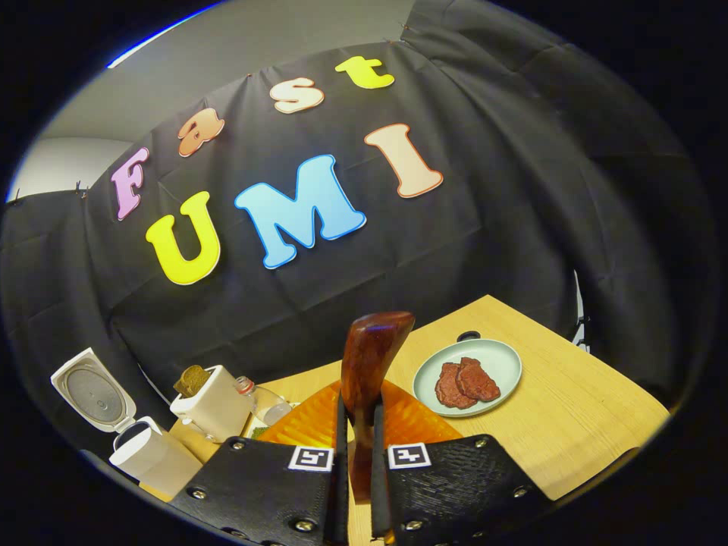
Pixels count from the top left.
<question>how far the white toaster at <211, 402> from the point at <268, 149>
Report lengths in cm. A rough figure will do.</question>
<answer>87 cm</answer>
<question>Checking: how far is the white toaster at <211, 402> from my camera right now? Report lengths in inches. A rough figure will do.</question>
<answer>16 in</answer>
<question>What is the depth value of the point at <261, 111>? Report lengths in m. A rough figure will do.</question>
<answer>0.66 m</answer>
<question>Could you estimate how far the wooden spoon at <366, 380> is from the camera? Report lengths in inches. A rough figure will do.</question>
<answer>4 in</answer>
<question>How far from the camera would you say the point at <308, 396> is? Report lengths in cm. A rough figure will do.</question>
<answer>55 cm</answer>
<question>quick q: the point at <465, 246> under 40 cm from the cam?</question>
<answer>No</answer>
